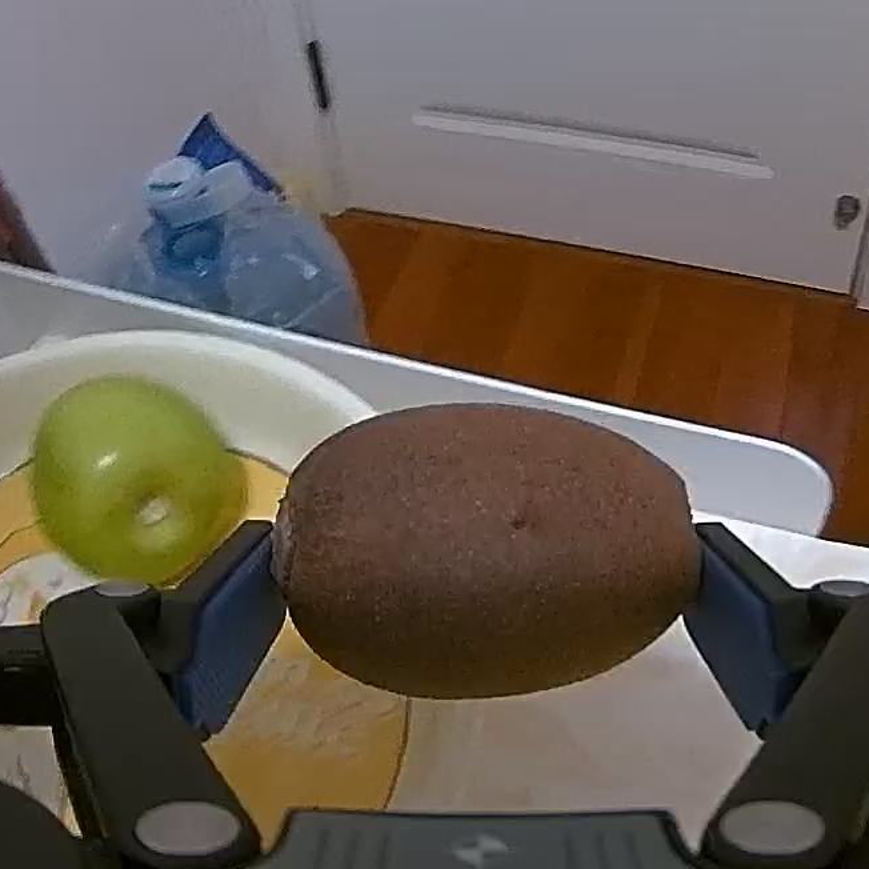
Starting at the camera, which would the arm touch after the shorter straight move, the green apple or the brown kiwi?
the brown kiwi

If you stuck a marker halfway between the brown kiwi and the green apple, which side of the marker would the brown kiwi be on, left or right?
right

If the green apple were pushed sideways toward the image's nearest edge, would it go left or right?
left

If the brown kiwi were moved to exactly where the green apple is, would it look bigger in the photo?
no

